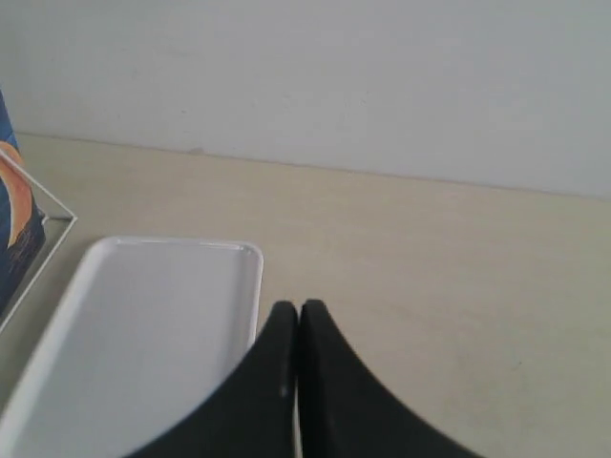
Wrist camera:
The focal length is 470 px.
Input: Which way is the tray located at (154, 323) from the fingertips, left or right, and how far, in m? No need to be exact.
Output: 0.14 meters left
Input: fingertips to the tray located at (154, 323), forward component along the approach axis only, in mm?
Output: 291 millimeters
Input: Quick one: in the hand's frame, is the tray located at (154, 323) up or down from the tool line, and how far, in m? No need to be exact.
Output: 0.19 meters down
